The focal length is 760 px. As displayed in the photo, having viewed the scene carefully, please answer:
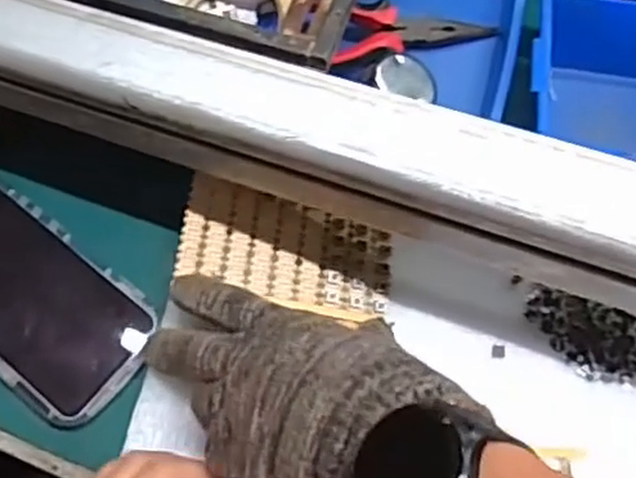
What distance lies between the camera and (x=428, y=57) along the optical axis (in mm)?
507

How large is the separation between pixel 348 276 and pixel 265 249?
0.160ft

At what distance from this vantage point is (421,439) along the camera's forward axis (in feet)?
0.933

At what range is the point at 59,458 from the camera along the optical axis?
0.402 m

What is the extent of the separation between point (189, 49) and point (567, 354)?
0.841 ft

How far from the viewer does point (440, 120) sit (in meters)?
0.365

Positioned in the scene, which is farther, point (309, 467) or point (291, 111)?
point (291, 111)

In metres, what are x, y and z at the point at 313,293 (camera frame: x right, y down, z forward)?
(-0.004, 0.029, 0.430)

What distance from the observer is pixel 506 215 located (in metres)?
0.349

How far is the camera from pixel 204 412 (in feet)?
1.184

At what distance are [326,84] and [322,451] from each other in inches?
6.75

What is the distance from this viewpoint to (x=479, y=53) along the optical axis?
52.3 centimetres

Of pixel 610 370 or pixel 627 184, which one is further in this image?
pixel 610 370

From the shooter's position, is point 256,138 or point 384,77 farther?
point 384,77

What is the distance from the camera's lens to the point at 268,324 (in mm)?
364

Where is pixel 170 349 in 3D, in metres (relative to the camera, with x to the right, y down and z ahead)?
(-0.076, 0.056, 0.387)

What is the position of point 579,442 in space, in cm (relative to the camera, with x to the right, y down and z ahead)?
(12.8, 10.0, 41.2)

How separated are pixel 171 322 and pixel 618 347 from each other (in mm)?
240

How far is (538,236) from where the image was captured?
1.148 ft

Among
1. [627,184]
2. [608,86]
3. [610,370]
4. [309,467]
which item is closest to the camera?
[309,467]

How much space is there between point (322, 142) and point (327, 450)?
13.8 cm

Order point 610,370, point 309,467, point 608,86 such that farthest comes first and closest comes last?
point 608,86 → point 610,370 → point 309,467

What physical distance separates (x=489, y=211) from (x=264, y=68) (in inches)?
5.06
